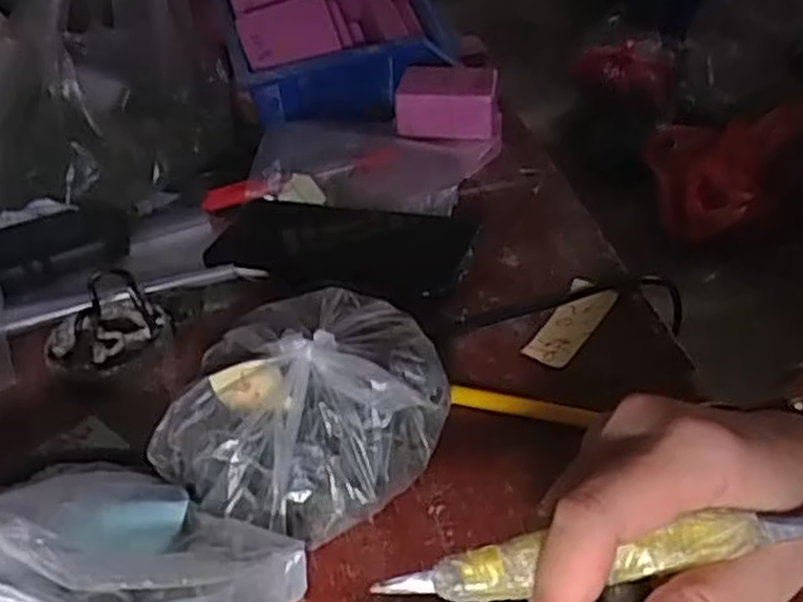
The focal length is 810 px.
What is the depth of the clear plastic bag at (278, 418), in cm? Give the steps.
Edges: (387, 301), (241, 520)
Actual size ≈ 11.7 cm
Size in pixels = √((387 − 241)² + (520 − 301)²) = 263 px
Depth = focal length × actual size / size in pixels = 810 × 11.7 / 263 = 36.0 cm
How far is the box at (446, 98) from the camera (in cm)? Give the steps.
Edges: (394, 102), (496, 102)
Actual size ≈ 7.3 cm
Size in pixels = 496 − 394 = 102 px
Depth = focal length × actual size / size in pixels = 810 × 7.3 / 102 = 58.0 cm
